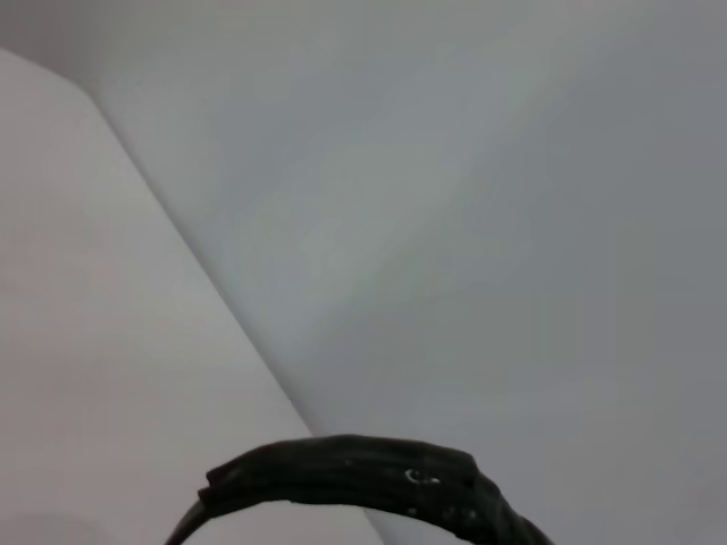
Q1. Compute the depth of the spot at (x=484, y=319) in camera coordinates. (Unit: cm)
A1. about 47.6 centimeters

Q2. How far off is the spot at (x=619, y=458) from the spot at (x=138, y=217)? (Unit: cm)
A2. about 42.8 centimeters

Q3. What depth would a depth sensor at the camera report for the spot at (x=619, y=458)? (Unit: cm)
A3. about 42.0 centimeters

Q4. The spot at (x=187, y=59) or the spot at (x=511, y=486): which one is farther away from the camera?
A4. the spot at (x=187, y=59)

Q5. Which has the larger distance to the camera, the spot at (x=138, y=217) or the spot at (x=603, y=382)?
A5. the spot at (x=138, y=217)

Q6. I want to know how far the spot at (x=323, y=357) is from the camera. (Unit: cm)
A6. about 54.1 centimeters

